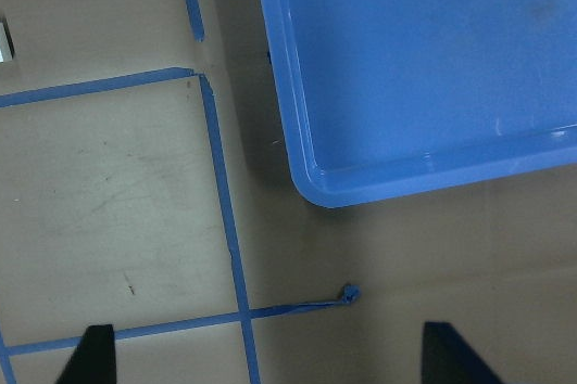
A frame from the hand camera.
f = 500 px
Question: Robot, how far up or down in your own frame do you need to shift to line up with the blue tray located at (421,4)?
Answer: Up by 14.7 cm.

Question: fingertips to the blue tray, forward component along the gripper's pointing direction only?
Answer: Around 27.8 cm.

Question: Camera view: the blue tray left or right of the gripper?
Answer: Right.

